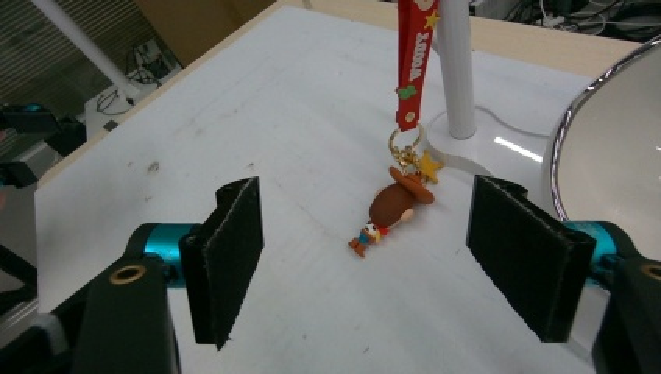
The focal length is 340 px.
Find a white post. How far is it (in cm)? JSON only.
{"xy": [452, 27], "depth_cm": 19.9}
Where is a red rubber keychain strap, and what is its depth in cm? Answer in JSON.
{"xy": [418, 31], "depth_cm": 18.8}
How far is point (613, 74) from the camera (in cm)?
16.1
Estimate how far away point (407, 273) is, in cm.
23.1
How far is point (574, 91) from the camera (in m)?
0.27
